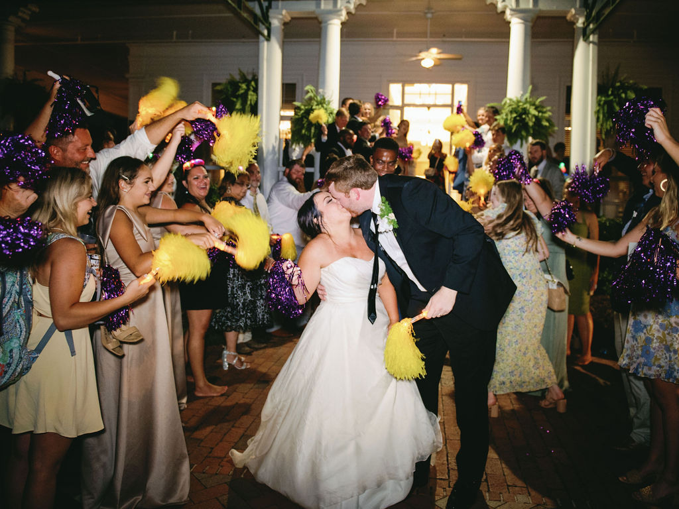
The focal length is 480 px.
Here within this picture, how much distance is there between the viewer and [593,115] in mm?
9539

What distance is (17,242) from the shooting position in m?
2.03

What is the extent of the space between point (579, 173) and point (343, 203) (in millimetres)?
2969

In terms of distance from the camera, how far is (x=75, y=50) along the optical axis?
1524cm

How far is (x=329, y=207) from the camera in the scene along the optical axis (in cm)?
310

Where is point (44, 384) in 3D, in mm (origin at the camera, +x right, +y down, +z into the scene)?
(-1512, 665, 2445)

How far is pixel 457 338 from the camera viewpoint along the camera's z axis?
3037 millimetres

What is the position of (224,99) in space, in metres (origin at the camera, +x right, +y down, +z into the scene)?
(-2.54, -3.43, 10.52)

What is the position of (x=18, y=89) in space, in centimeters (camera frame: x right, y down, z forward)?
(-711, -365, 1057)

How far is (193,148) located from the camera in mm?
3936

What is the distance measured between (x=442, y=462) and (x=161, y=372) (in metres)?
2.26

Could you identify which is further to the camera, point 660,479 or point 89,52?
point 89,52

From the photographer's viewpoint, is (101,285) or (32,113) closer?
(101,285)

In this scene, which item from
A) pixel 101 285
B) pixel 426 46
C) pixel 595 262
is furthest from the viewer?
pixel 426 46

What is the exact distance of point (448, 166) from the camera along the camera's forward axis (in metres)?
8.38

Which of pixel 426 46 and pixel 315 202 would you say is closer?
pixel 315 202

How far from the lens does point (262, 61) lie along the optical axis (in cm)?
955

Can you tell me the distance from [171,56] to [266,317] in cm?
1152

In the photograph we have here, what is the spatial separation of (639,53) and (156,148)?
1391 centimetres

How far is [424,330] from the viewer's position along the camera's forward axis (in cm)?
317

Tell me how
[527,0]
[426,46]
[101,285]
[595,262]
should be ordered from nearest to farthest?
[101,285] < [595,262] < [527,0] < [426,46]

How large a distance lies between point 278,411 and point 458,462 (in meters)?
1.23

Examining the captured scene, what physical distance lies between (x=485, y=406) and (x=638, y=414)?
184 cm
